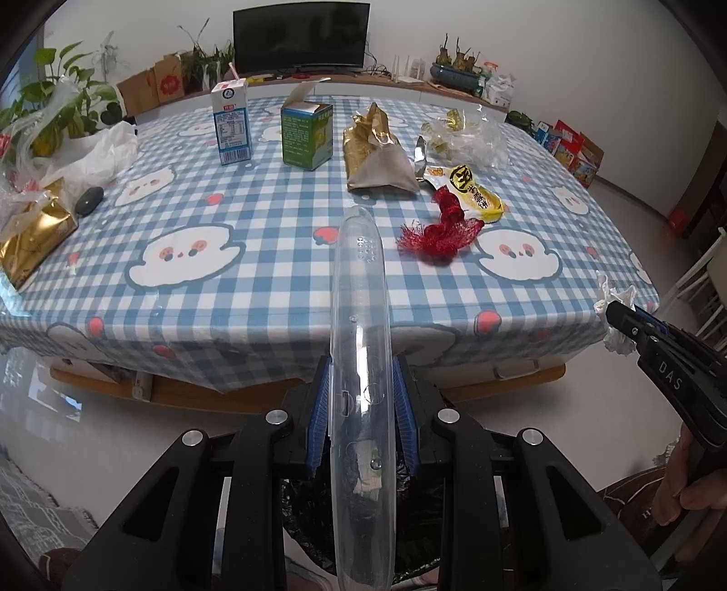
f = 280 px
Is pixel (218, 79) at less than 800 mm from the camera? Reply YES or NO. NO
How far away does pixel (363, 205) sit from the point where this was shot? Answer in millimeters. ~274 mm
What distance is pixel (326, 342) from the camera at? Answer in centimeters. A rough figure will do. ~20 cm
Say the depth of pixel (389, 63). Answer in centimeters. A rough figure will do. ~120 cm
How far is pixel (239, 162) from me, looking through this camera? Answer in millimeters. ~317 mm
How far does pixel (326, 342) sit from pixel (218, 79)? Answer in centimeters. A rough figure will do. ~166 cm
